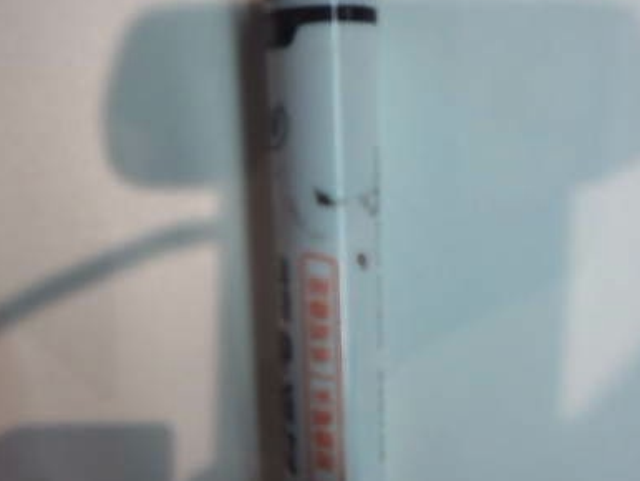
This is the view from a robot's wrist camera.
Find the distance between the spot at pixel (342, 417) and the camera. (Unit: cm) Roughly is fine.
11 cm.

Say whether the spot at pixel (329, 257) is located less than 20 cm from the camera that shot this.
Yes.

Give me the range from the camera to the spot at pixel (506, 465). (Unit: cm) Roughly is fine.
13 cm.

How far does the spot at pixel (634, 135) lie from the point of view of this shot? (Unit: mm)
119 mm.

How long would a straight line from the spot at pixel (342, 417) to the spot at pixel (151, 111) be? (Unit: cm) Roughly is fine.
5 cm.

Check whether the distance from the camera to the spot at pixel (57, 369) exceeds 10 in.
No.

